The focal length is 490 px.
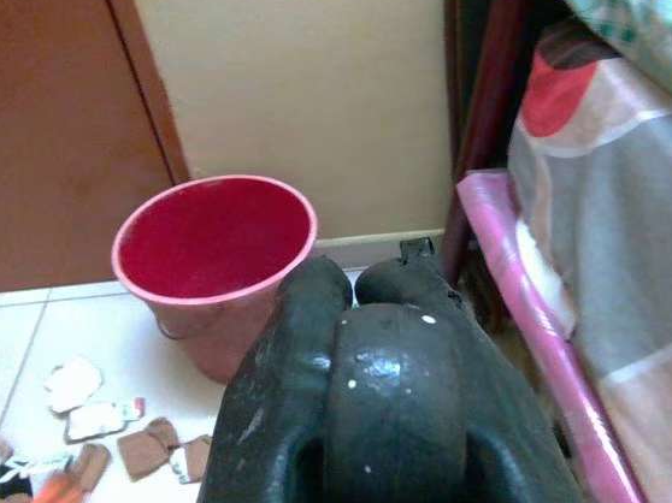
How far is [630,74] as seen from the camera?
1.482ft

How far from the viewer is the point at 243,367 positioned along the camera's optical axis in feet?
0.23

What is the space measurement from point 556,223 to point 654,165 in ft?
0.46

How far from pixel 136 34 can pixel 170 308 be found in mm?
386

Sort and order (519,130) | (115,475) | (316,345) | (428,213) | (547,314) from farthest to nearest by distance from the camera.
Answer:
(428,213) → (115,475) → (519,130) → (547,314) → (316,345)

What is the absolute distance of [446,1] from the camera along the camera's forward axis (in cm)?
66.9

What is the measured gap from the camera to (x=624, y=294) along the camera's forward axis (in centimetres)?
44.0

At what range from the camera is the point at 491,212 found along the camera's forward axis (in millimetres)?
667

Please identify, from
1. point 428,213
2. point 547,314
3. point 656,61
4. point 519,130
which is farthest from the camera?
point 428,213

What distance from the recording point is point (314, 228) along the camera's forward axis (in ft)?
2.48

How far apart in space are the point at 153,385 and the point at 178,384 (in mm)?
45

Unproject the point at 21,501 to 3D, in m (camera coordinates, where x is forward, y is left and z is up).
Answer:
(0.741, 0.473, -0.376)

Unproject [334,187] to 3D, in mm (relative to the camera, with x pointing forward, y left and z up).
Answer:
(907, 1, 118)

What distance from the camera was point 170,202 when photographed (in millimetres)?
812

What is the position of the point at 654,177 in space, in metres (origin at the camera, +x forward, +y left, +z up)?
(0.408, -0.260, 0.060)

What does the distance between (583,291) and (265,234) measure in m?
0.53

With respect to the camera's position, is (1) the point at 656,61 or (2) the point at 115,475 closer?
(1) the point at 656,61

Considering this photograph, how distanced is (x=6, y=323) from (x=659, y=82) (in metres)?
1.12

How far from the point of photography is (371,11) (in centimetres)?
69.1

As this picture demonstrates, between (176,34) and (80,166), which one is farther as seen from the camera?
(80,166)

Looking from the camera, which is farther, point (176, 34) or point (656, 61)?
point (176, 34)

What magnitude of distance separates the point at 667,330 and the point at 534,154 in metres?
0.26

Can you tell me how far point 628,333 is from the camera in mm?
437
